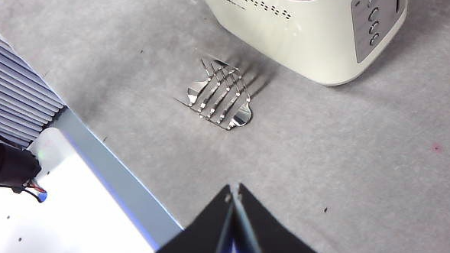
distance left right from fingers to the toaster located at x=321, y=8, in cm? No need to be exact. Probably 7 cm to the right.
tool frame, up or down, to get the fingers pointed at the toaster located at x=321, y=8 The gripper should go up.
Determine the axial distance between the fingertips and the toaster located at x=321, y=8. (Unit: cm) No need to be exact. That'd be 20 cm.
